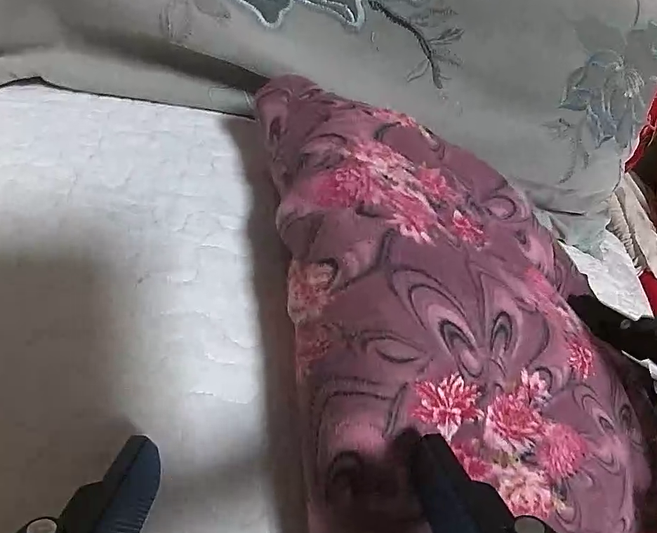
Operator: Find the real distance, not the image one, between the grey flowered pillow seen at (x=237, y=9) and the purple flowered garment seen at (x=420, y=373). Report lengths in meters. Format: JSON
Robot: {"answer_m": 0.197}
Operator: How far does the grey flowered pillow seen at (x=237, y=9) lie from the point of view of this shot in meters? Format: JSON
Robot: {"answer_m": 0.196}
Operator: What is the distance between the camera and the purple flowered garment seen at (x=420, y=373) in meters? Format: JSON
Robot: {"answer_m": 0.121}
Operator: How far off is pixel (x=176, y=517) from whoever took this picture in meters? Format: JSON
Robot: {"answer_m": 0.108}
Operator: From where the camera is, is pixel (x=543, y=531) the more distant one compared to pixel (x=118, y=353)? Format: JSON
Robot: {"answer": false}
Operator: what depth is pixel (x=232, y=407) at
Report lengths in meters. Format: JSON
Robot: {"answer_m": 0.140}
Operator: So how far away from us is pixel (x=475, y=416) in this picture in meters? Format: JSON
Robot: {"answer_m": 0.125}
